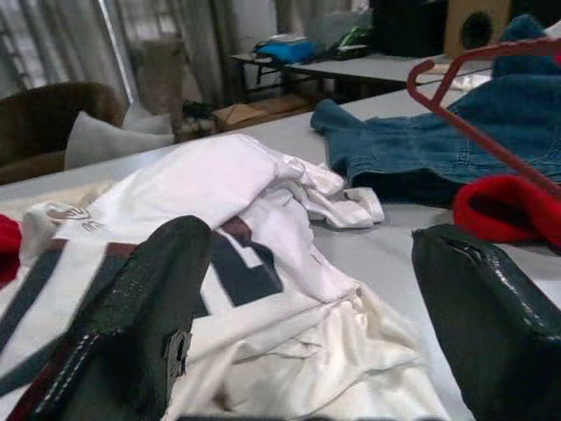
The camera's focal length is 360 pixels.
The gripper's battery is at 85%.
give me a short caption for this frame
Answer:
Gripper over clothes on a table
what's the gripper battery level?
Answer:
85%
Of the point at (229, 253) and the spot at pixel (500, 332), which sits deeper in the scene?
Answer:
The point at (229, 253) is more distant.
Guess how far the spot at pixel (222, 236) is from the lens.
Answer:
Roughly 24.1 centimeters from the viewpoint.
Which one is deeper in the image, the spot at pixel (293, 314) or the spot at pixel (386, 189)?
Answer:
Looks like the spot at pixel (386, 189).
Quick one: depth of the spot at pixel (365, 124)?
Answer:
Maybe 59.3 centimeters.
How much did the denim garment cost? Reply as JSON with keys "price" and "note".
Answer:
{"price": null, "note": "can't tell the price from the photo"}
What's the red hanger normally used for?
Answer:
It's for hanging up clothes.
